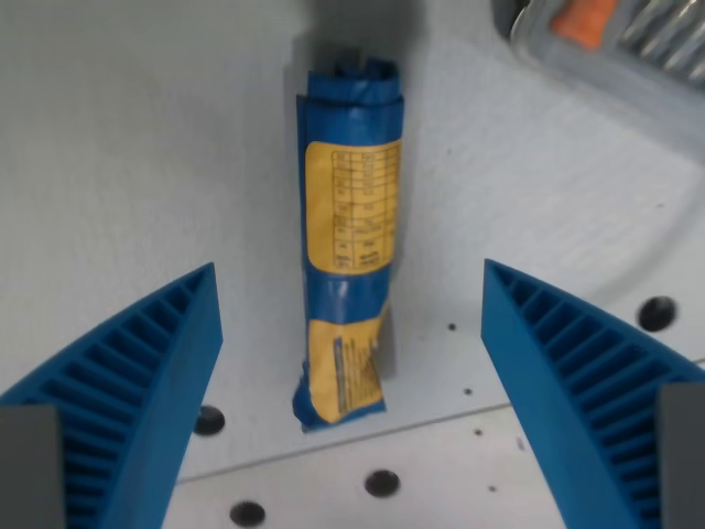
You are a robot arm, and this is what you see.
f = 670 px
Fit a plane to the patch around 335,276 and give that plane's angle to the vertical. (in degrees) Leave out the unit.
78
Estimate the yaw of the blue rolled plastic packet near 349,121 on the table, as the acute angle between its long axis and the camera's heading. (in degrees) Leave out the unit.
5
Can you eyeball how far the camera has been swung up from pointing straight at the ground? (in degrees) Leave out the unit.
25
